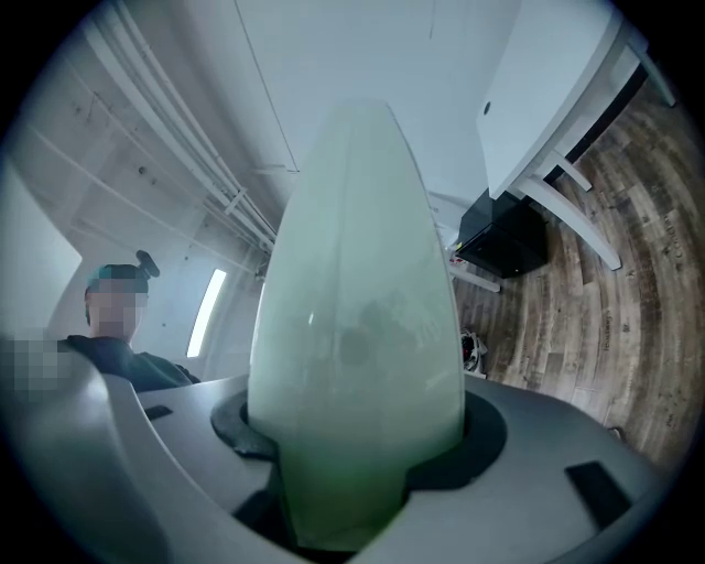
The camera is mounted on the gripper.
### closer one? the point at (258, 246) / the point at (284, 188)
the point at (284, 188)

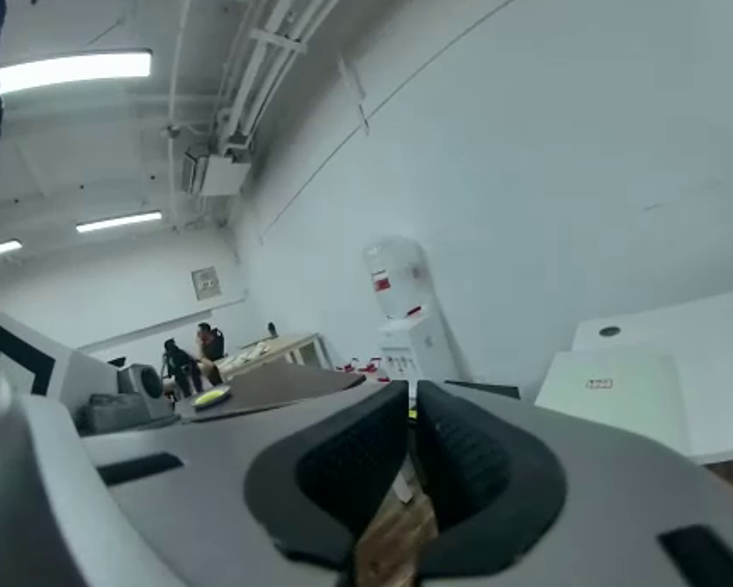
### closer one? the point at (464, 146) / the point at (423, 243)
the point at (464, 146)

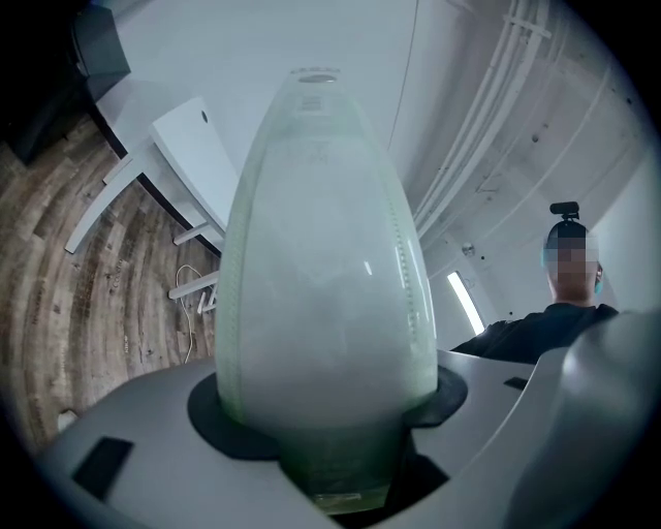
### closer one? the point at (288, 313) / the point at (461, 268)
the point at (288, 313)

